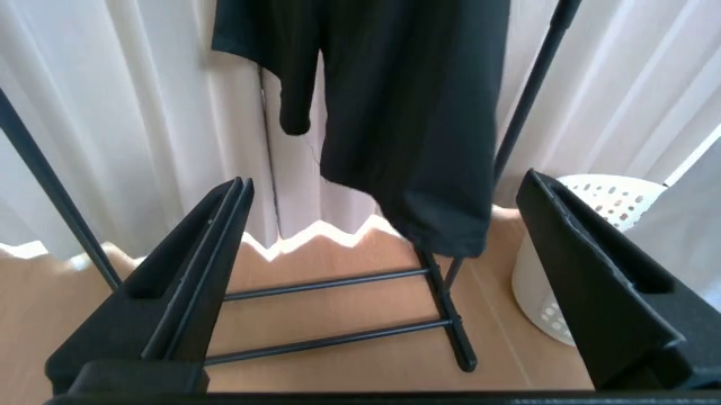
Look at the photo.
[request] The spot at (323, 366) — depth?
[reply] Maybe 0.888 meters.
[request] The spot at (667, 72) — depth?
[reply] Maybe 0.959 meters.
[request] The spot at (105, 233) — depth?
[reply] Maybe 1.020 meters.
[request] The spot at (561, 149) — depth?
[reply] Maybe 1.113 meters.
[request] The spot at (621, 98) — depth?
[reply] Maybe 1.001 meters.
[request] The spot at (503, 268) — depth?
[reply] Maybe 1.139 meters.
